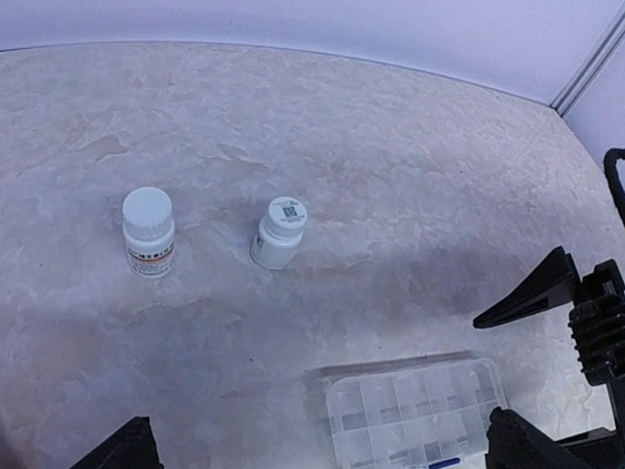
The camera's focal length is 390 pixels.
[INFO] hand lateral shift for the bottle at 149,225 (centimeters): left by 9.4
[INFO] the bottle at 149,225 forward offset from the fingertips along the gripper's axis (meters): 0.127
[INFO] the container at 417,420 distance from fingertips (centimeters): 17.5
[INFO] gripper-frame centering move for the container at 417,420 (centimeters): right by 6.6; down by 12.5
